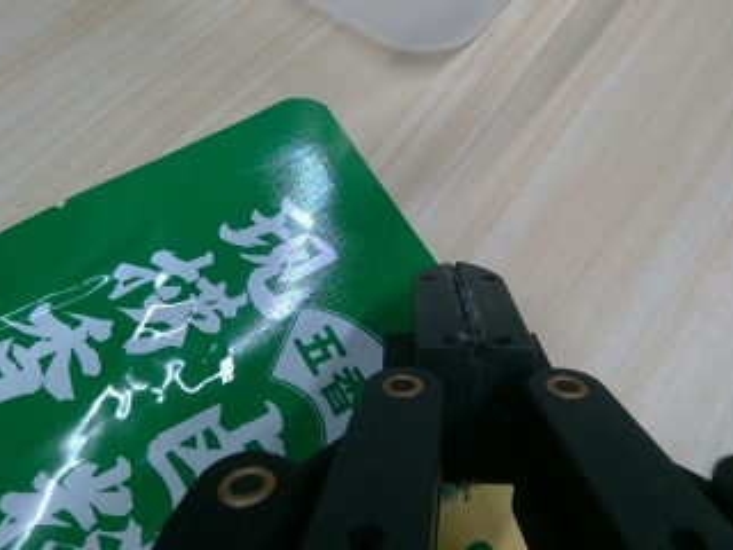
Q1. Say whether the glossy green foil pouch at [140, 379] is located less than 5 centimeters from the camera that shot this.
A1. no

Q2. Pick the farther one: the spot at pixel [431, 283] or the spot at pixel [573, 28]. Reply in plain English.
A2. That would be the spot at pixel [573, 28].

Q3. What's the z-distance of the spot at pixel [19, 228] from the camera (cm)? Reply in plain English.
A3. The camera is 13 centimeters from the spot at pixel [19, 228].

